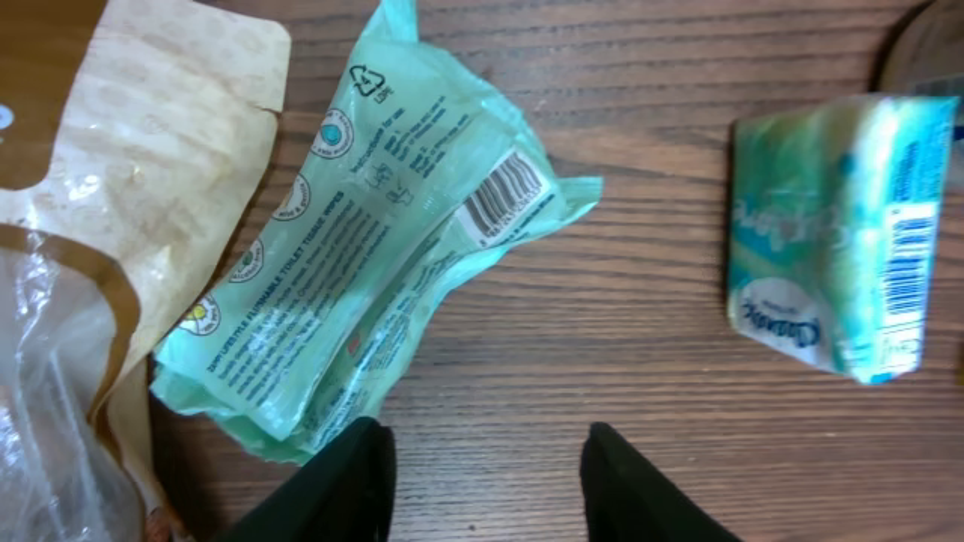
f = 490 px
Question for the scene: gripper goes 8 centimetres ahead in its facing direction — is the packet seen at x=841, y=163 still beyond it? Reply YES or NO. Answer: NO
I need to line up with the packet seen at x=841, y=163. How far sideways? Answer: 95 millimetres right
